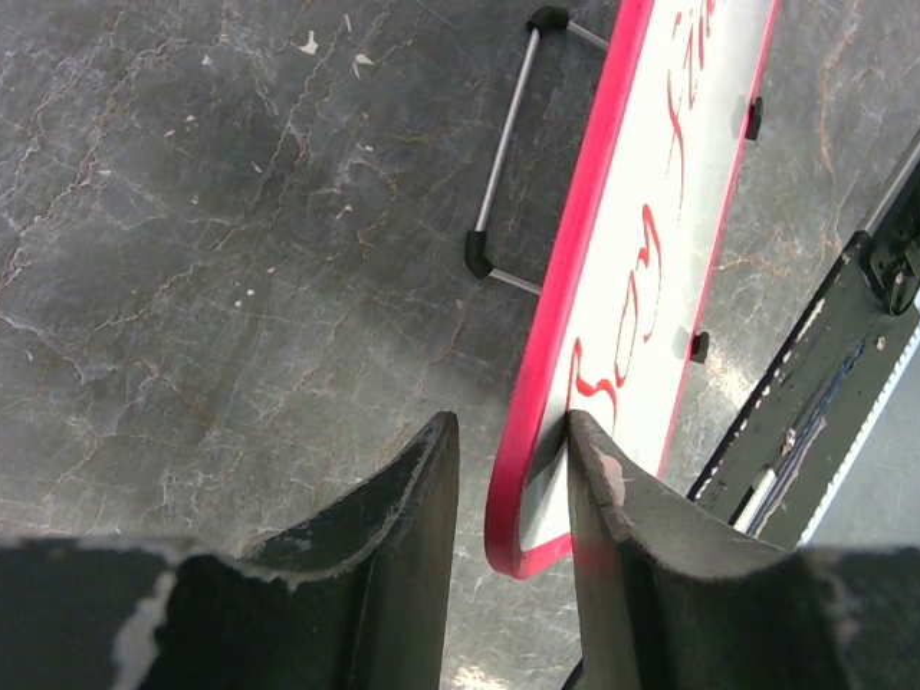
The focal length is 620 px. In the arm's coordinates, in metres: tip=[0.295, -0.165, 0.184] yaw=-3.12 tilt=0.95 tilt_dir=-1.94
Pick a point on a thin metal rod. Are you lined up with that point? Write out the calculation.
Thin metal rod: pixel (532, 49)
Spot straight below the gripper: (347, 377)
Gap right in the image ≈ 0.104 m
Gap up in the image ≈ 0.178 m
Image right, in the arm's axes = (cos(yaw), sin(yaw)) = (cos(-3.12), sin(-3.12)) = (-1.000, -0.022)
Image up, in the arm's axes = (-sin(yaw), cos(yaw)) = (0.022, -1.000)
Move = gap right × image right + gap up × image up = 0.104 × (-1.000, -0.022) + 0.178 × (0.022, -1.000) = (-0.100, -0.180) m
New position = tip + move = (0.295, -0.165) + (-0.100, -0.180) = (0.195, -0.345) m
Length of the move = √((-0.100)² + (-0.180)²) = 0.206 m
Lined up (within 0.02 m)? 0.206 ≥ 0.02, so no
